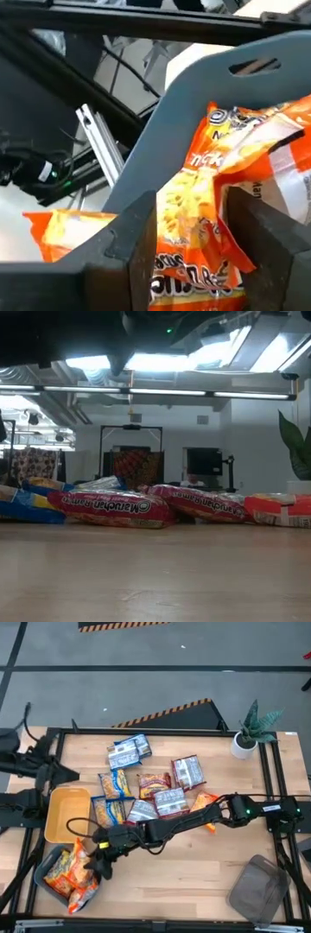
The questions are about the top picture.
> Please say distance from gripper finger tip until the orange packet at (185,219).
about 8 mm
